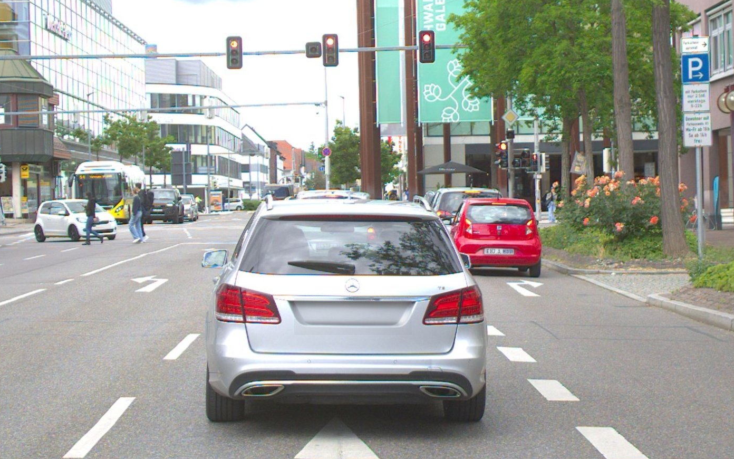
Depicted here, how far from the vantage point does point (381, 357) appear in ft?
35.5

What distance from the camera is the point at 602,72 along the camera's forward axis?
43.5 meters

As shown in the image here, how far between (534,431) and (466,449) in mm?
653

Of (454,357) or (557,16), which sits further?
(557,16)

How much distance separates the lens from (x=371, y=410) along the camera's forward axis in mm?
10827

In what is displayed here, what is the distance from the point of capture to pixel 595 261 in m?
35.9

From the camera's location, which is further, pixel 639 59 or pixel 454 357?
pixel 639 59

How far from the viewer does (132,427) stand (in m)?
11.8

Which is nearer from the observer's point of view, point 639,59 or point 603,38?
point 639,59

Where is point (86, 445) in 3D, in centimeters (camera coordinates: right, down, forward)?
(-170, 130, 1097)

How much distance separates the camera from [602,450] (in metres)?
10.9

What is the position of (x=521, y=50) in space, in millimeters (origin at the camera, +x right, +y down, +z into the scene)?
(3954, -4540, 46282)

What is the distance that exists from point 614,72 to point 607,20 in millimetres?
1697

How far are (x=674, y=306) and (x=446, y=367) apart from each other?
14583 millimetres

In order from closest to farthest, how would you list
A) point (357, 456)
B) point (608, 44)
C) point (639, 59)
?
point (357, 456) → point (639, 59) → point (608, 44)

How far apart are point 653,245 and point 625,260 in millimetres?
3075

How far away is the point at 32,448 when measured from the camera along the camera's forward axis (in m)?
10.7

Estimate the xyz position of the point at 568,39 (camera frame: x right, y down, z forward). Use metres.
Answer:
(5.03, -4.72, 45.04)

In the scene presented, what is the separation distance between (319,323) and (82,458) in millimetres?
1580

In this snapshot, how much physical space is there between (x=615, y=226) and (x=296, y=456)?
27879mm

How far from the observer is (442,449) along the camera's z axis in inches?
428

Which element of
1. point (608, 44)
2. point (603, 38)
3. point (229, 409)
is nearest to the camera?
point (229, 409)

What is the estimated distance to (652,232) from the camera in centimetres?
3747
